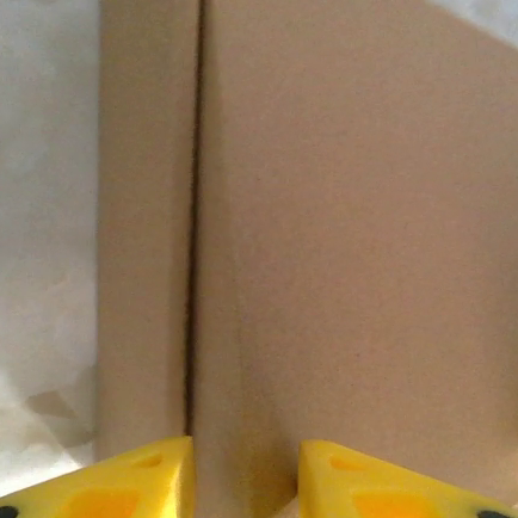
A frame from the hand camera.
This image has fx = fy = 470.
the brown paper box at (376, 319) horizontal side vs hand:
right
